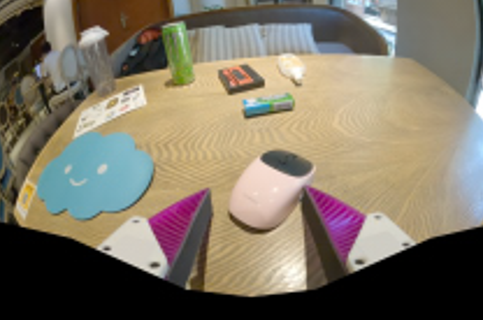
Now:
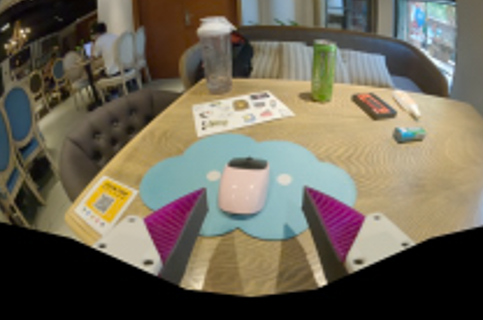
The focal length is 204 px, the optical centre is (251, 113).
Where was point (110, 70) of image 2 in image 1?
[58, 87]
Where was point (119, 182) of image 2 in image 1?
[31, 182]
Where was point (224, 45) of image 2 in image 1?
[99, 51]
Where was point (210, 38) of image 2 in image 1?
[87, 48]
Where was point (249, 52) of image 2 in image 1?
hidden
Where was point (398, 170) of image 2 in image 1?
[222, 155]
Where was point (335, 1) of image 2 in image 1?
out of view
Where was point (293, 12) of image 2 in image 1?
out of view
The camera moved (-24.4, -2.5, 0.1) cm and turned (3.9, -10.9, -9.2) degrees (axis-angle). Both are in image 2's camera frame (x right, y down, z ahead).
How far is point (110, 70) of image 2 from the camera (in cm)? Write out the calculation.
In image 1: (58, 87)
Lens distortion: too large to triangulate
Depth ≈ 202.5 cm
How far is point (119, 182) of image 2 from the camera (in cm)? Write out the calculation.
In image 1: (31, 182)
Lens distortion: too large to triangulate
Depth ≈ 27.6 cm
